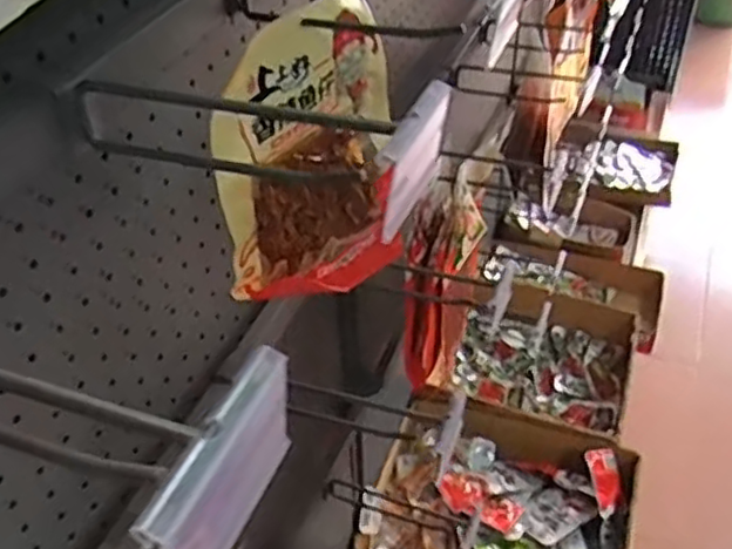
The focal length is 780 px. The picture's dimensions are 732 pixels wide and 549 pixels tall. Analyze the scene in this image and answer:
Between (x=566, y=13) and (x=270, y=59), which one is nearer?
(x=270, y=59)

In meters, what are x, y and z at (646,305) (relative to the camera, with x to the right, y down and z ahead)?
(0.637, 0.070, 1.771)

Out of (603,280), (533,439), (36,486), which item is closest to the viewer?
(36,486)

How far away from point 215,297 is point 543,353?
1.10 meters

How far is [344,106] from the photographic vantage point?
571 millimetres

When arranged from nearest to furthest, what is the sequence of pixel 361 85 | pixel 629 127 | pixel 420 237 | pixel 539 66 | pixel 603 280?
pixel 361 85 → pixel 420 237 → pixel 539 66 → pixel 603 280 → pixel 629 127

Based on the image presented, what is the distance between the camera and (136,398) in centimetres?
56.4

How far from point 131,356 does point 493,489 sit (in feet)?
3.02

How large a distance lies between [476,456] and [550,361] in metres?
0.31

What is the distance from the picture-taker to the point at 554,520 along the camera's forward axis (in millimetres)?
1289

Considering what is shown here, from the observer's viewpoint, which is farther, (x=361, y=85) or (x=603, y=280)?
(x=603, y=280)

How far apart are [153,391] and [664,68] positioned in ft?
7.79

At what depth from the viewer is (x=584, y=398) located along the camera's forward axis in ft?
5.10

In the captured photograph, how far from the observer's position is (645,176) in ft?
7.01

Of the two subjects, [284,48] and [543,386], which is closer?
[284,48]

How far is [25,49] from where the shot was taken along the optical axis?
39.5 centimetres

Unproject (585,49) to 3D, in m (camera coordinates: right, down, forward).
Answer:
(0.351, -0.358, 1.241)

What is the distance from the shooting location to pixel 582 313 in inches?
63.62

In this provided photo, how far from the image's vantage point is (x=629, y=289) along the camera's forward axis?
5.752ft

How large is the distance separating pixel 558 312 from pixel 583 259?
16.7 centimetres

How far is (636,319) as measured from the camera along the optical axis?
1.57 meters

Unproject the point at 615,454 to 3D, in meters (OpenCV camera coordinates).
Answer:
(0.421, 0.304, 1.322)

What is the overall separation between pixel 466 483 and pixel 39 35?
1.09 meters
